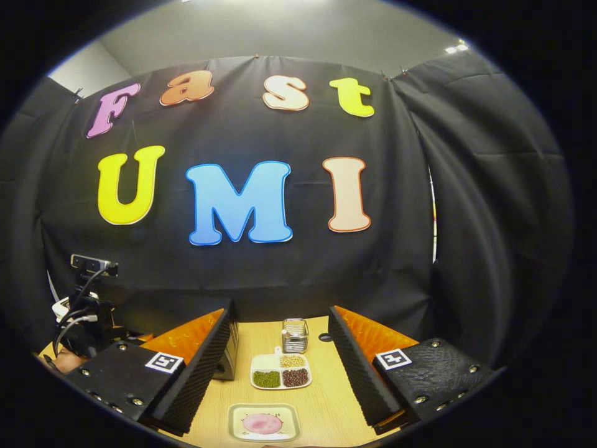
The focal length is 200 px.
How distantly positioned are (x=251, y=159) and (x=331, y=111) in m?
0.399

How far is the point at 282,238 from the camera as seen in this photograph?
64.9 cm

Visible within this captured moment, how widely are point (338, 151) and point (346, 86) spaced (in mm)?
424

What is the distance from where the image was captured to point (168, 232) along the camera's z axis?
0.562 m

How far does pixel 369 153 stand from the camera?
2.318 ft

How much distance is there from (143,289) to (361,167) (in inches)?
38.41

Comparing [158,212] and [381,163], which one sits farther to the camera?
[381,163]

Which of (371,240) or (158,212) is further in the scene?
(371,240)

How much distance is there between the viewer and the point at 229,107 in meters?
0.584

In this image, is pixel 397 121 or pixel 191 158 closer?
pixel 191 158

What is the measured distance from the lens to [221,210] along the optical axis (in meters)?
0.601

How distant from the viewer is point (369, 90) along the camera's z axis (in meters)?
0.706

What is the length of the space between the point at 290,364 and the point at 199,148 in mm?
808

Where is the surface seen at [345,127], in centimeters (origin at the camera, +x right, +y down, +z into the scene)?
(19.5, -42.8, 68.4)

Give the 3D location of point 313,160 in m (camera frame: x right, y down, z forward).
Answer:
(0.057, -0.248, 0.661)

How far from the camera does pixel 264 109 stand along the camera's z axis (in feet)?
2.019

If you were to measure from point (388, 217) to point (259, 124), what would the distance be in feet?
2.037

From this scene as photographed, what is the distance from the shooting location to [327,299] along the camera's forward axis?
70.2 cm

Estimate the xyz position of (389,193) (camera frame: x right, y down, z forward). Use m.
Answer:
(0.365, -0.138, 0.728)

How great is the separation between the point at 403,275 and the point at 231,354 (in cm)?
71.9

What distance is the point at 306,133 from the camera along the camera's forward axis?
652 mm
